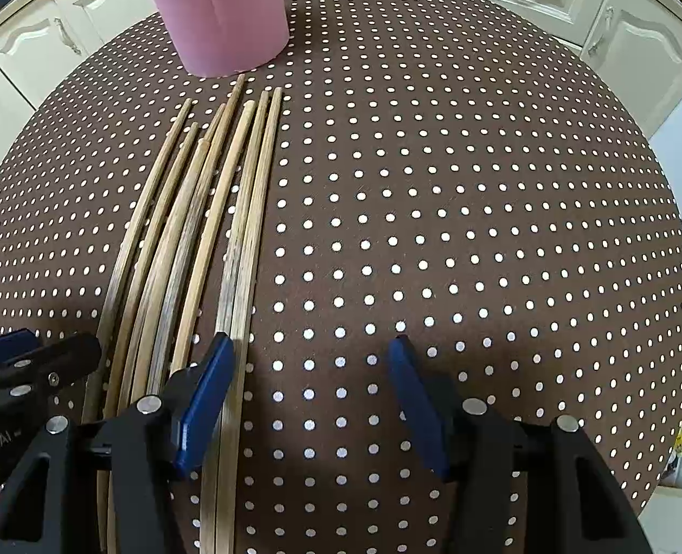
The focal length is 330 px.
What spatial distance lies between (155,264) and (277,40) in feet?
0.51

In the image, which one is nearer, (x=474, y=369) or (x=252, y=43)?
(x=474, y=369)

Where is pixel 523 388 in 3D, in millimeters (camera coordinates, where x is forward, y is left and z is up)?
(115, -74, -45)

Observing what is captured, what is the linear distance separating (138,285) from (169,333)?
0.03m

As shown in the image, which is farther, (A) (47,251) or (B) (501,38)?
(B) (501,38)

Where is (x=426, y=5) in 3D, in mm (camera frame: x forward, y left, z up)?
(199, -77, 217)

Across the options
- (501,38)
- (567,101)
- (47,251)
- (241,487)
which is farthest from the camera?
(501,38)

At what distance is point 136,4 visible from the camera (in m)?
0.43

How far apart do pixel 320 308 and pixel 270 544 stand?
0.323 feet

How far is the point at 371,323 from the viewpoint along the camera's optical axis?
0.12m

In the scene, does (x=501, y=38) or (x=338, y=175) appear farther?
(x=501, y=38)

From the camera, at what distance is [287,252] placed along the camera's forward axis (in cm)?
13.4

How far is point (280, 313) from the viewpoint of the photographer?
0.13 meters

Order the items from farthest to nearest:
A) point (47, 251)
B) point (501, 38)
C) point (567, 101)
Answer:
point (501, 38) > point (567, 101) > point (47, 251)

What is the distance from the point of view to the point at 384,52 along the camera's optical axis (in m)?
0.17

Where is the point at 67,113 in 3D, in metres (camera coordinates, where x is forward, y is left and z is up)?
(0.176, 0.216, 0.130)

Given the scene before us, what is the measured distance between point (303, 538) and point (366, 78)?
0.23 meters

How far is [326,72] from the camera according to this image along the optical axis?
0.554 ft

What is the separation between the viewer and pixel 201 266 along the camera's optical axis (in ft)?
0.42

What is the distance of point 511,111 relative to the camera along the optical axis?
0.522 feet

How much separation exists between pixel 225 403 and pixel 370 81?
177 mm

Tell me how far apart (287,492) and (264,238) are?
10.2 cm

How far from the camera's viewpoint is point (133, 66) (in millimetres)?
186
